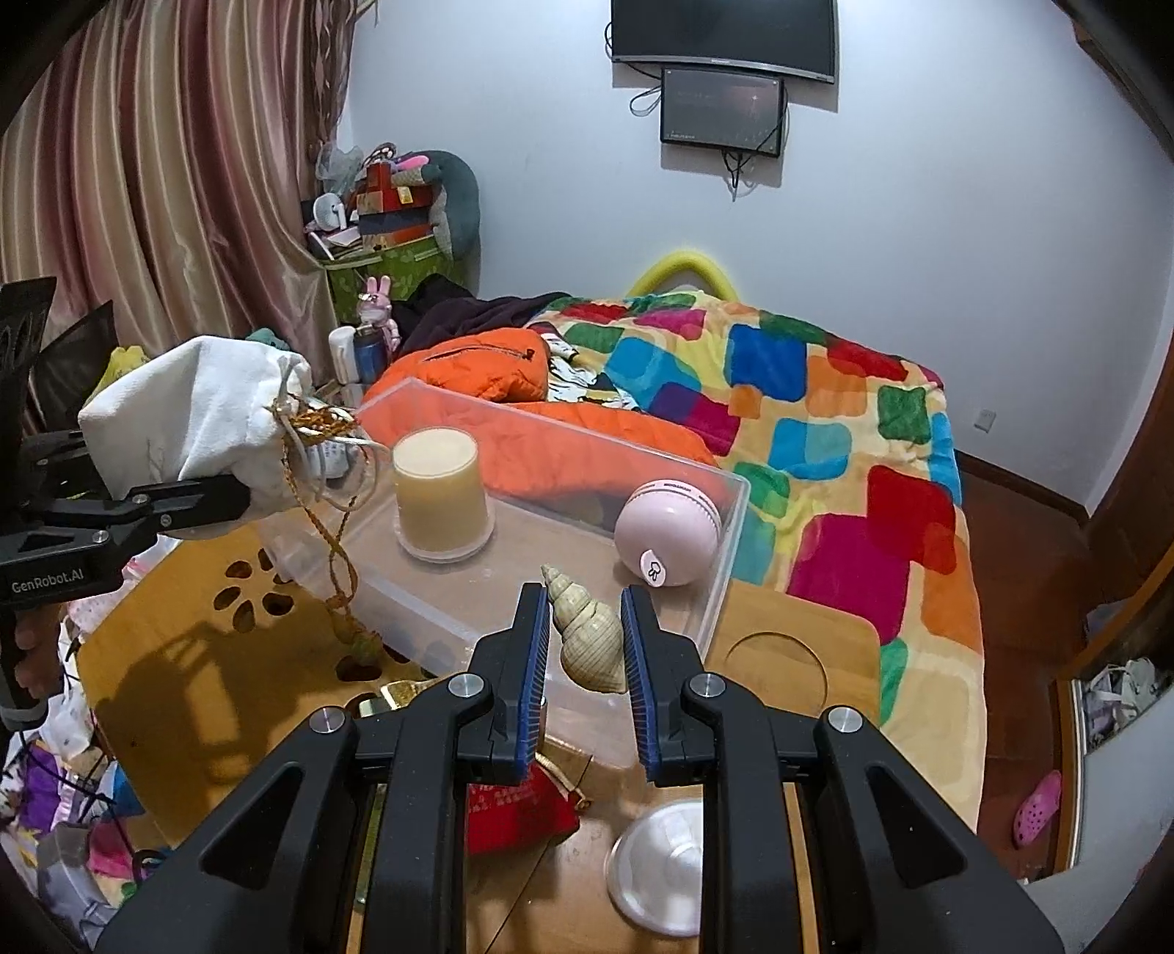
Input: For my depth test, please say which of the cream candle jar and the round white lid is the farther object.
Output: cream candle jar
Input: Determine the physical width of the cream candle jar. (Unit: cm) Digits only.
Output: 5.5
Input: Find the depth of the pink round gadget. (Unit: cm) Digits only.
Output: 24.3
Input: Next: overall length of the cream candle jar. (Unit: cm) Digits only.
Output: 8.4
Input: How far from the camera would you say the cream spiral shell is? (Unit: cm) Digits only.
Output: 11.0
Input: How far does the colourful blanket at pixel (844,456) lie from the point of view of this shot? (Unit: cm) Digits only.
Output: 55.2
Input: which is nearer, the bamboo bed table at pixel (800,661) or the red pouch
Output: red pouch
